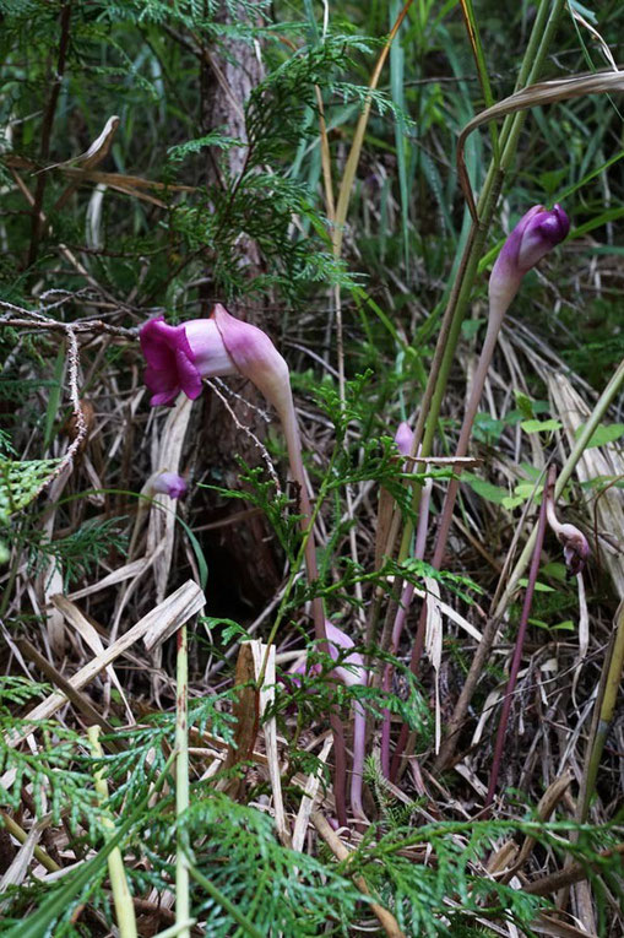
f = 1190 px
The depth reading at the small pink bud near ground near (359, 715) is 425 millimetres.
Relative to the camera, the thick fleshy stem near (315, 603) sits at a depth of 419 millimetres.
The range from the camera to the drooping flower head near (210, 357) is 407 millimetres.
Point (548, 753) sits 508 millimetres from the camera.
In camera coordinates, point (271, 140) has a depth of 516 millimetres.
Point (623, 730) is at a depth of 511 millimetres.
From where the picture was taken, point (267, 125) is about 518 millimetres away.
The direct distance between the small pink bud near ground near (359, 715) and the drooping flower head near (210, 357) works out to 138 millimetres.
